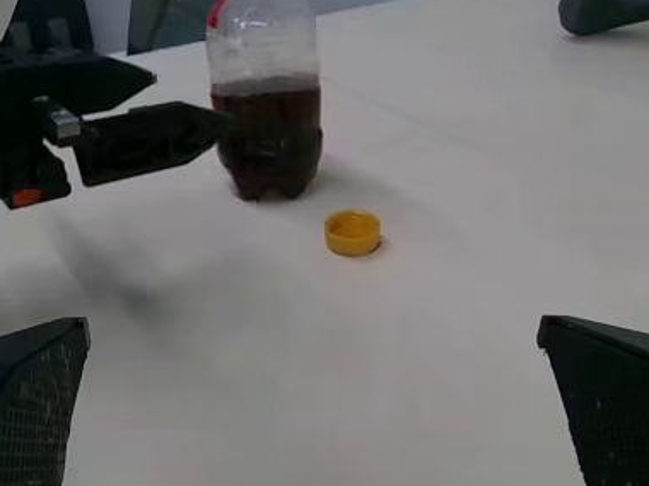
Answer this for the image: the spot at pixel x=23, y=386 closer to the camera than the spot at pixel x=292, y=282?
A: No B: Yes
B
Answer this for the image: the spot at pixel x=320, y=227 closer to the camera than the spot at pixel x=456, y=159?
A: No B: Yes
B
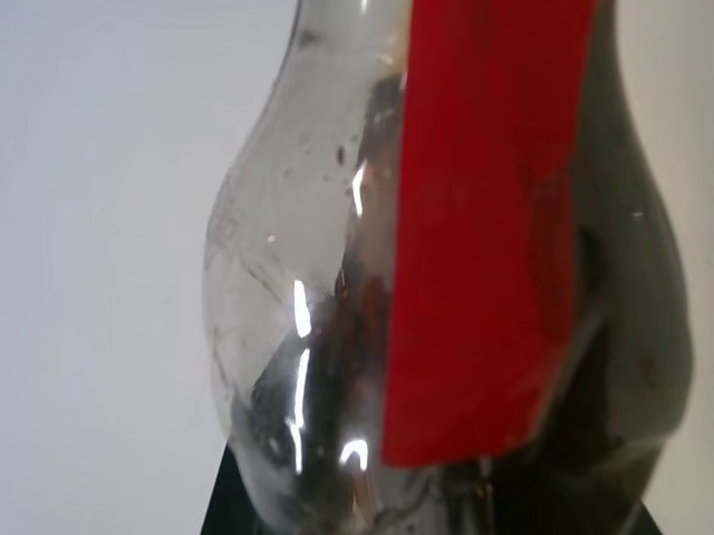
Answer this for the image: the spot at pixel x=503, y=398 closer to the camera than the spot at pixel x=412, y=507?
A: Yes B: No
B
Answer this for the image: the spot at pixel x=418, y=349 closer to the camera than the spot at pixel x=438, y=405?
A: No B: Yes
A
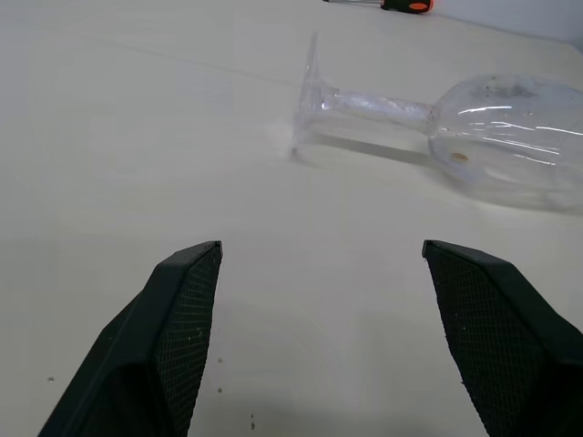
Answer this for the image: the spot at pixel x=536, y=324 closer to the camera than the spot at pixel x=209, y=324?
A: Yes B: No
A
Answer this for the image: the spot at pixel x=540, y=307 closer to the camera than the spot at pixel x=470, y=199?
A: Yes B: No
A
